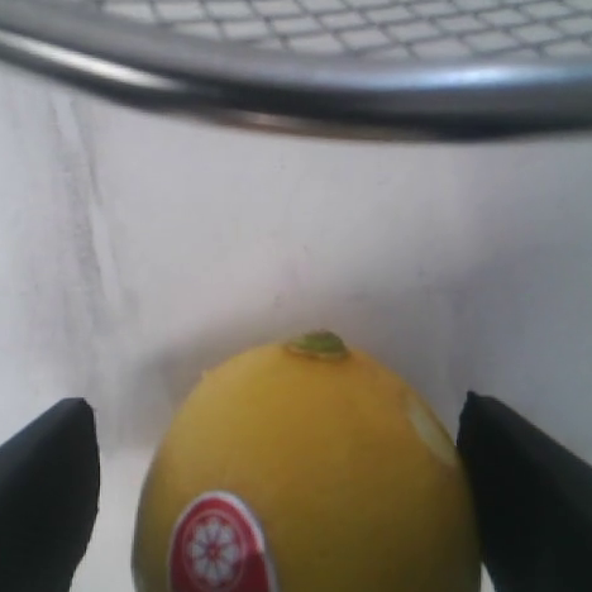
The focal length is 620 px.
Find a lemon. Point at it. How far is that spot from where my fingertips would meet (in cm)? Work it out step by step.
Where the fingertips would meet: pixel (278, 441), depth ≈ 12.0 cm
Lemon: pixel (306, 480), depth ≈ 8.2 cm
Forward = object depth - fingertip depth = 8.2 - 12.0 = -3.8 cm
Right of the fingertips ≈ 0.3 cm
Down from the fingertips ≈ -0.5 cm
Total distance = sqrt(forward^2 + right^2 + down^2) = sqrt((-3.8)^2 + 0.3^2 + (-0.5)^2) = 3.8 cm
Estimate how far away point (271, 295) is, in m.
0.124
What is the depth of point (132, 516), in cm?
13.5
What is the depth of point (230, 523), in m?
0.080
